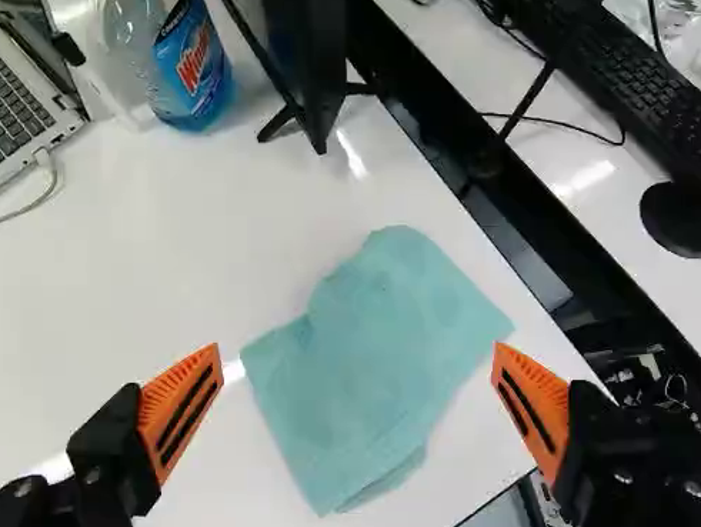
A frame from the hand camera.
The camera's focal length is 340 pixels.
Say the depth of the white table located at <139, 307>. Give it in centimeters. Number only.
33.6
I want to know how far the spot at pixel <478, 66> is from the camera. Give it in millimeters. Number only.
436
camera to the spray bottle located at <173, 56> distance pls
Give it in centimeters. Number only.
33.1
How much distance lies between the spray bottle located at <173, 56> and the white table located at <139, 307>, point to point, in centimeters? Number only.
24.5
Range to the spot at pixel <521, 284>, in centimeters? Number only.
34.3
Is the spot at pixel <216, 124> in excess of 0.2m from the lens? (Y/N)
Y
